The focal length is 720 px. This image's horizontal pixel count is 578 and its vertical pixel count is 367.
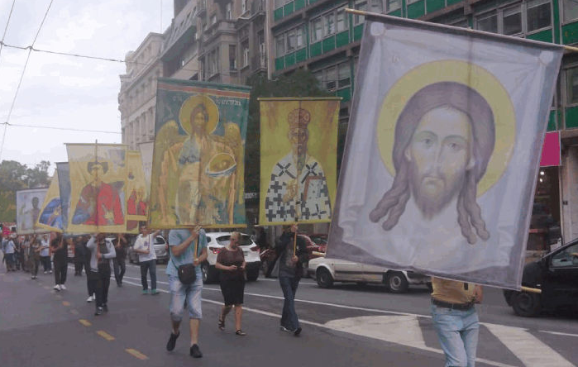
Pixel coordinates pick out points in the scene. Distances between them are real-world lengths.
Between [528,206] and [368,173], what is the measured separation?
3.85 ft

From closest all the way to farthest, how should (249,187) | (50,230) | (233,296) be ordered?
(233,296)
(50,230)
(249,187)

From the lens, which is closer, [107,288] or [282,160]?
[282,160]

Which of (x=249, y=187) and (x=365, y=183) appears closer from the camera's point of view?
(x=365, y=183)

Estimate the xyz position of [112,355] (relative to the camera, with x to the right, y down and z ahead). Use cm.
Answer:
(-233, 227, 947)

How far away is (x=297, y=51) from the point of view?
39.7m

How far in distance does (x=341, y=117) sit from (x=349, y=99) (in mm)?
1212

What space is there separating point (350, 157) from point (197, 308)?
4542mm

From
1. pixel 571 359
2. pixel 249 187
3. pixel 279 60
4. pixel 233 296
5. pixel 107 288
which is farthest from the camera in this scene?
pixel 279 60

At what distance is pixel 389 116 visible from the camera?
5485 millimetres

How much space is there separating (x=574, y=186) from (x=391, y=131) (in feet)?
71.0

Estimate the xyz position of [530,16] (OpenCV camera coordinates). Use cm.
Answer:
(858, -595, 2575)

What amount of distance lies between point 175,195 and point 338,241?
4295 mm

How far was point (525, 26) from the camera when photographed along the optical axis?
25.9 m

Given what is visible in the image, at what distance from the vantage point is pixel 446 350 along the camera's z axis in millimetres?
5478

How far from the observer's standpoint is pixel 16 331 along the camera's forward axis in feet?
40.4

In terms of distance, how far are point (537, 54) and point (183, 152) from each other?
5.34 metres

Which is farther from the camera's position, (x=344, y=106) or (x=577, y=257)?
(x=344, y=106)

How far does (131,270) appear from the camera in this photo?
3337 cm

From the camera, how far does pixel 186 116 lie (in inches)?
379

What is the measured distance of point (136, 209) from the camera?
18.1 m

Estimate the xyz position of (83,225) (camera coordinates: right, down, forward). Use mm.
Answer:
(-4701, 953, 16435)

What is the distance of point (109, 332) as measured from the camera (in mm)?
11638
